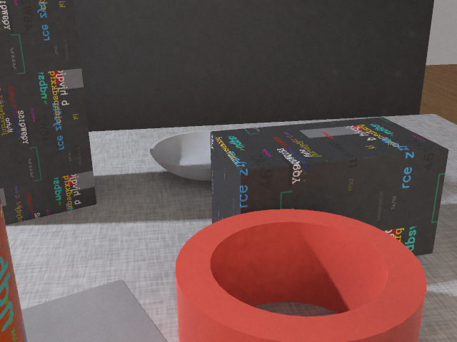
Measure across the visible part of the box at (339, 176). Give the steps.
Physical size: about 14.2 cm
Edges: (210, 156), (441, 193)
Size in the image = sqrt((441 - 210)^2 + (193 - 156)^2) = 234 px
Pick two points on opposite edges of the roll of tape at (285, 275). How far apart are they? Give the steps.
Physical size: about 10.3 cm
Edges: (176, 275), (425, 275)
Size in the image = 425 - 176 = 249 px
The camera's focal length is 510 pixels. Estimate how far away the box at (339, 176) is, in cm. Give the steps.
Distance = focal length * physical size / size in the image = 510 * 14.2 / 234 = 30.9 cm
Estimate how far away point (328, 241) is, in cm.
25.7
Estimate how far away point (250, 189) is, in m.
0.274
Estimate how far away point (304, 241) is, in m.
0.262
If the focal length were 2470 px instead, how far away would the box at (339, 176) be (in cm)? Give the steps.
Distance = focal length * physical size / size in the image = 2470 * 14.2 / 234 = 149.9 cm
